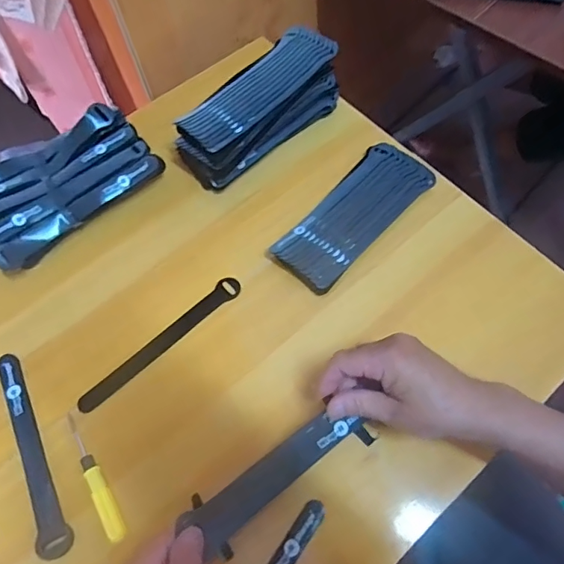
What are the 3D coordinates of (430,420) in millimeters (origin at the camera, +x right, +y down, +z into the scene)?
(119, 111, 364)

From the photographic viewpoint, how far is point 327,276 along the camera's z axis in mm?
496

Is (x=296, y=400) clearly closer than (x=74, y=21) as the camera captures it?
Yes

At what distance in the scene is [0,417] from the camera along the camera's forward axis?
45.0cm

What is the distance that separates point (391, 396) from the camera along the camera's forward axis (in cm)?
37.6

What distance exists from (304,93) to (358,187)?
134 mm

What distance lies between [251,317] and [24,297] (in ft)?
0.814

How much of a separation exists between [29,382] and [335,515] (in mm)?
539

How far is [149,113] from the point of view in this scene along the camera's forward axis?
645mm

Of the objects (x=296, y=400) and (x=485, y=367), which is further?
(x=485, y=367)

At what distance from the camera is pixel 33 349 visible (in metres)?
0.488

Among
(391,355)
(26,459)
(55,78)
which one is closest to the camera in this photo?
(391,355)

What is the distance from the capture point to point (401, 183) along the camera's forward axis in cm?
54.0

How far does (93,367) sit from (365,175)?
36.6 cm

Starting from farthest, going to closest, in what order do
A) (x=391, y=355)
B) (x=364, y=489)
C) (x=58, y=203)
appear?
1. (x=364, y=489)
2. (x=58, y=203)
3. (x=391, y=355)

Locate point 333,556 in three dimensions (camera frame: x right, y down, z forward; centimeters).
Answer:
(8.6, 45.5, 75.8)

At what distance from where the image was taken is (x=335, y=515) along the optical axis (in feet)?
2.528

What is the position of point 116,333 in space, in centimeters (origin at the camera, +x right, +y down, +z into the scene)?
(-17.4, 5.5, 49.7)

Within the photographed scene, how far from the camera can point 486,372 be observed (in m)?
0.557

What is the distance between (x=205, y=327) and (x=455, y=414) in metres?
0.265

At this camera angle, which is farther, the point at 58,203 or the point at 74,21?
the point at 74,21

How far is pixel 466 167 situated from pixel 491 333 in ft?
1.999

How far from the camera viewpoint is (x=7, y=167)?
543 millimetres
